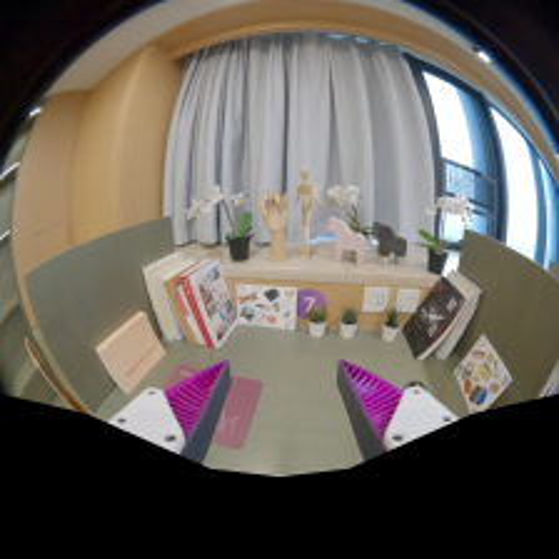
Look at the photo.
Looking at the picture, what's the actual width of the sticker sheet at pixel 258,305?
a) 14 centimetres
b) 2 centimetres
c) 4 centimetres
d) 7 centimetres
Answer: a
Where along the depth axis is the sticker sheet at pixel 258,305, counting from the camera?
a) 76 centimetres
b) 109 centimetres
Answer: a
What distance is the dark book at pixel 432,318 from the camera at?
a) 26 centimetres
b) 55 centimetres
Answer: b
What is the length of the sticker sheet at pixel 258,305 at its widest or tallest, whichever is longer?
a) 21 centimetres
b) 11 centimetres
Answer: a
